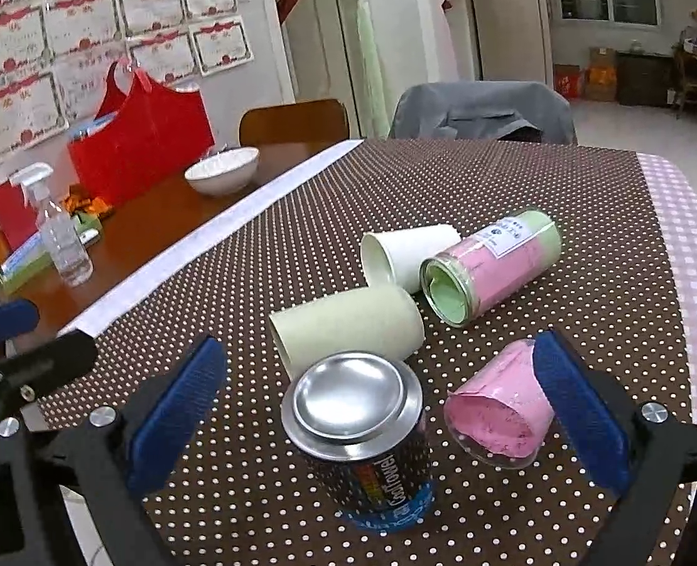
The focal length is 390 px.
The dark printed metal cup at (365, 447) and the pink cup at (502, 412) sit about 11 cm from each other.
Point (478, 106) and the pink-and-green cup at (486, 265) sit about 78 cm from each other.
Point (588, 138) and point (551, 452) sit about 319 cm from each other.
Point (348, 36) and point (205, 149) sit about 163 cm from each other.
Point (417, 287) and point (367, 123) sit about 237 cm from each other.
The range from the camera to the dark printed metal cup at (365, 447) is 15 cm.
